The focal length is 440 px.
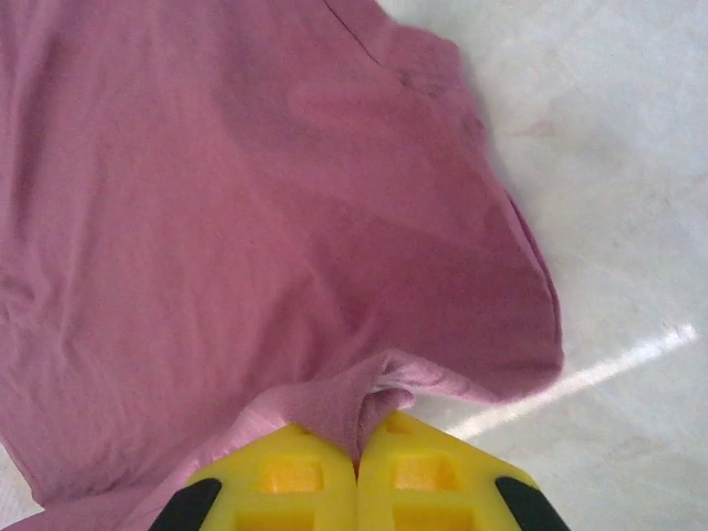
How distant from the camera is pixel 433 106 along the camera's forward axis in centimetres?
17.2

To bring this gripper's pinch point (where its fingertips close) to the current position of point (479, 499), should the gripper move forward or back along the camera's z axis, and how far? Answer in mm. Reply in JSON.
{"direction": "back", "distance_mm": 35}

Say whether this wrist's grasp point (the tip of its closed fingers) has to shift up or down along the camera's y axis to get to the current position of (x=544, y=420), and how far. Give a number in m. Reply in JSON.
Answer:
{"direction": "down", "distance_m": 0.033}

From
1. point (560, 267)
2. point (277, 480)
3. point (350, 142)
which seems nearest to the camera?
point (277, 480)

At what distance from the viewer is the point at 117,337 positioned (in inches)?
12.46

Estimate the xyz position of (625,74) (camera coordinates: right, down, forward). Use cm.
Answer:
(9.3, -6.5, 14.4)

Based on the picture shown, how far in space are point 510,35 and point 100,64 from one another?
229 millimetres

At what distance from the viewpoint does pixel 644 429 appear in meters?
0.174

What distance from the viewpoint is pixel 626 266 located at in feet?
0.527

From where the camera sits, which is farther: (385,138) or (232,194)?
(232,194)

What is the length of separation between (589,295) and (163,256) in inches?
9.33

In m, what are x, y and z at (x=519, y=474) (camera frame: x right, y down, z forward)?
(0.025, 0.031, 0.064)

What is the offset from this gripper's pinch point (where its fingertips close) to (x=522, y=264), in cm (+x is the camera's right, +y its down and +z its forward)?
(6.8, -3.6, 8.1)

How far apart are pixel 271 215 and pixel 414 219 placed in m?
0.075

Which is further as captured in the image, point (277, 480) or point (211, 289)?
point (211, 289)

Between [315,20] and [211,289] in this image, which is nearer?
[315,20]

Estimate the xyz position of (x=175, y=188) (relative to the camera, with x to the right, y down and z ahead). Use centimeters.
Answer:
(-10.2, -4.6, 25.4)

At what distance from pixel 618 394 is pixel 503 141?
11.2cm

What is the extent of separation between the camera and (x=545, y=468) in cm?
19.8

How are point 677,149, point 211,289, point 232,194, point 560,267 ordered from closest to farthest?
point 677,149, point 560,267, point 232,194, point 211,289

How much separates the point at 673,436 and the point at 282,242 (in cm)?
18.9

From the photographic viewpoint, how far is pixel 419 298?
19.9 cm

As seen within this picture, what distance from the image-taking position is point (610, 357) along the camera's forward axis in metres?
0.172

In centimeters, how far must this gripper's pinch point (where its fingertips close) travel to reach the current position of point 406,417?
1.4

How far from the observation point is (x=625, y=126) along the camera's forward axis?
0.149 metres

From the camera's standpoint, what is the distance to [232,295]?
25.5cm

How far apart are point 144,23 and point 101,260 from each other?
0.519ft
